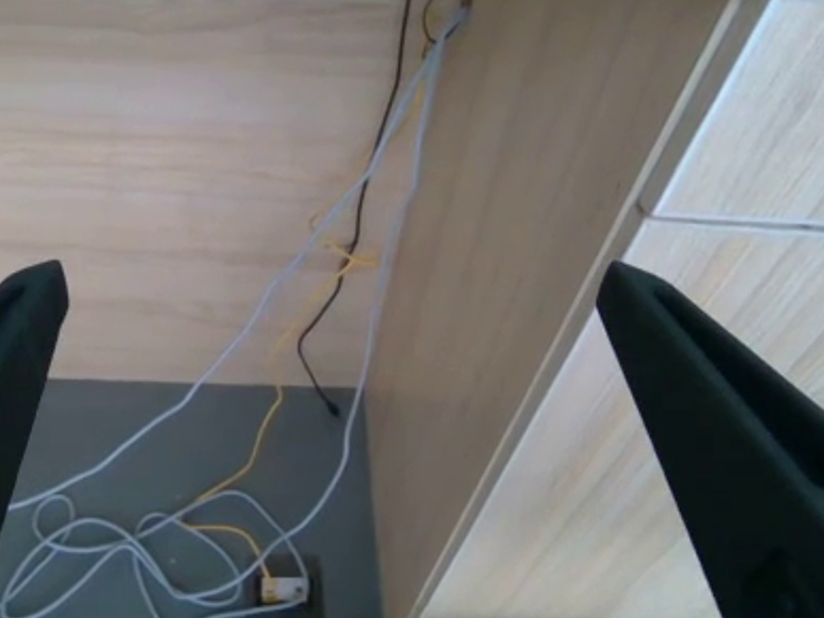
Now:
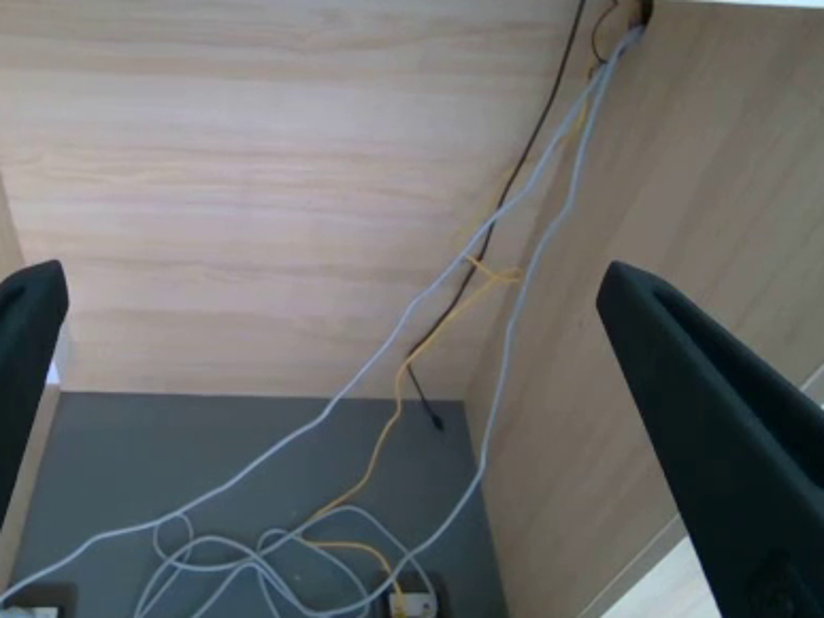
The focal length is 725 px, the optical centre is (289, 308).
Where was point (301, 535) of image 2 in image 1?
[181, 519]
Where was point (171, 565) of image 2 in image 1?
[47, 546]
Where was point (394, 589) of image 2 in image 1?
[264, 571]
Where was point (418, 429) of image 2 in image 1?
[307, 416]
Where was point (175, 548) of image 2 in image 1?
[53, 530]
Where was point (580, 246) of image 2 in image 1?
[428, 228]
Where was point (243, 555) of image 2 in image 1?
[120, 537]
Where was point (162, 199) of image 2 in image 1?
[29, 181]
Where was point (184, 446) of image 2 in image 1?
[76, 429]
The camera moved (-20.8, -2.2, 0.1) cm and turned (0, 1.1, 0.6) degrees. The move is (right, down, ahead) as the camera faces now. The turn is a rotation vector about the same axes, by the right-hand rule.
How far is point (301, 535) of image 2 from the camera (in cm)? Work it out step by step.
In image 1: (181, 519)
Lens distortion: small
With the camera's turn undone = (181, 519) rotated by (0, -1.1, -0.6) degrees = (169, 521)
Shift in x = 169 - 301 = -132 px
Pixels from centre = 169 - 289 = -120 px
Depth = (focal length * move right - pixels from centre * move ahead) / shift = (725 * (-20.8) - (-120) * 0.1) / (-132) = (-15080 - (-12)) / (-132) = -15068 / (-132) = 114.2 cm
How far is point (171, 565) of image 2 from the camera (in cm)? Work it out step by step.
In image 1: (47, 546)
Lens distortion: small
With the camera's turn undone = (47, 546) rotated by (0, -1.1, -0.6) degrees = (34, 550)
Shift in x = 34 - 171 = -137 px
Pixels from centre = 34 - 289 = -255 px
Depth = (focal length * move right - pixels from centre * move ahead) / shift = (725 * (-20.8) - (-255) * 0.1) / (-137) = (-15080 - (-25.5)) / (-137) = -15054.5 / (-137) = 109.9 cm
